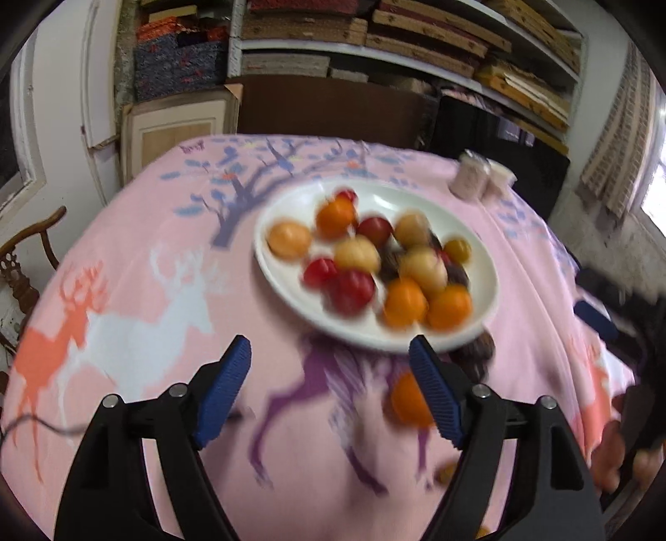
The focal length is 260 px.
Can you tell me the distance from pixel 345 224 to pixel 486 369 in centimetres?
18.6

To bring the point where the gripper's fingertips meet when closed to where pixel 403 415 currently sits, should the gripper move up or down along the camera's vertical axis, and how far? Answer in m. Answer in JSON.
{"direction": "down", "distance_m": 0.055}

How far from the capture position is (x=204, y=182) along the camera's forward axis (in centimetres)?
35.0

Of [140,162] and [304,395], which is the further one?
[140,162]

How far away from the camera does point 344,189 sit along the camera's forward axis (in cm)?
31.9

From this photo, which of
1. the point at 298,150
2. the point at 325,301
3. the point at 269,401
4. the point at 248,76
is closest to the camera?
the point at 269,401

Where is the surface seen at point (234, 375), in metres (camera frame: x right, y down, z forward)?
(-0.039, 0.041, 0.093)

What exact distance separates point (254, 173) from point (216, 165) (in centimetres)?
9.2

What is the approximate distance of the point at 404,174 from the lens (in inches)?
18.17

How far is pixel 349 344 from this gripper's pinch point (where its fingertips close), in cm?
7.5

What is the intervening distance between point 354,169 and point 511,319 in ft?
1.176

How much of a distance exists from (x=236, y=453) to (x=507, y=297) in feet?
1.060

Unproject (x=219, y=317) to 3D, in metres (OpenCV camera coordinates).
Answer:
(-0.091, 0.036, 0.198)

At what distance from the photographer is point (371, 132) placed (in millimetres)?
1020

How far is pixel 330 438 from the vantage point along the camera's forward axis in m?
0.145

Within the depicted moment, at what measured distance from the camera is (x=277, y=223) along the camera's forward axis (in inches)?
9.09

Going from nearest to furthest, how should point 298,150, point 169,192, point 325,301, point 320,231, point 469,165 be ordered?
point 325,301 → point 320,231 → point 169,192 → point 469,165 → point 298,150

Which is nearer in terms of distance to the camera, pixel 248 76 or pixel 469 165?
pixel 469 165

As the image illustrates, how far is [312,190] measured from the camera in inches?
12.06

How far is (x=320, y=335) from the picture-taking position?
0.665 feet

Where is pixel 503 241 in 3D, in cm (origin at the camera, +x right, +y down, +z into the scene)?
(28.9, -5.4, 35.4)

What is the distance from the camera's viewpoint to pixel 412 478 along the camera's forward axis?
0.127 metres

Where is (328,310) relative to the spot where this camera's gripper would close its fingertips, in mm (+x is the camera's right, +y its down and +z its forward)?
(-1, -5, 76)

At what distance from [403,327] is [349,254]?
0.252ft

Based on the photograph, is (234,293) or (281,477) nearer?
(281,477)

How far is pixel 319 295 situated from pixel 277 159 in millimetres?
324

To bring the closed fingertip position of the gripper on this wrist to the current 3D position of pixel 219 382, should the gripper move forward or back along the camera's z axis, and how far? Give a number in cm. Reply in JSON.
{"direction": "back", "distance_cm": 5.1}
